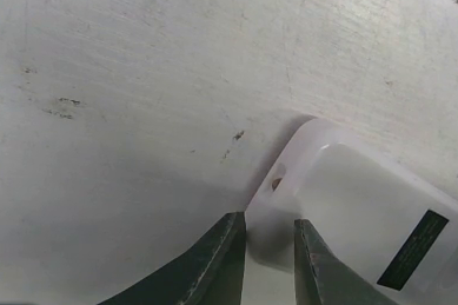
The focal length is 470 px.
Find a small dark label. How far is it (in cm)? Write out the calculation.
Position in the image: (410, 256)
Endpoints: (388, 287), (439, 214)
Size in the image = √((439 - 388)² + (287 - 214)²) = 89 px
True size ≈ 3.6 cm
Distance = focal length · true size / size in the image = 470 · 3.6 / 89 = 19.0 cm
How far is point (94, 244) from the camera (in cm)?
14.4
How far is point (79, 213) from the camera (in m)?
0.14
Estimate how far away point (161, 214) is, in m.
0.15
